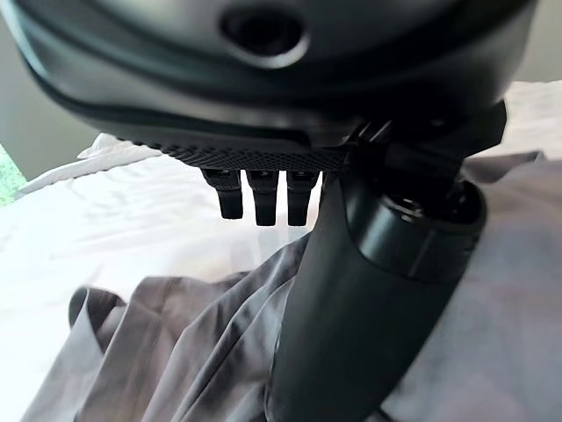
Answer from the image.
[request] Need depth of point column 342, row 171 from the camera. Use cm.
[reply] 8.1 centimeters
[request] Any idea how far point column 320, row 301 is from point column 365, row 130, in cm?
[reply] 5.2 centimeters
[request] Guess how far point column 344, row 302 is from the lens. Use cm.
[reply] 7.2 centimeters
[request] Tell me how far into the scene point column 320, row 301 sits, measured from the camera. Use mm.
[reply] 82 millimeters
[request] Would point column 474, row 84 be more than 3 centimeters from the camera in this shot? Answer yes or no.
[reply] yes
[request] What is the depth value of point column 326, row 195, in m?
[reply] 0.095 meters
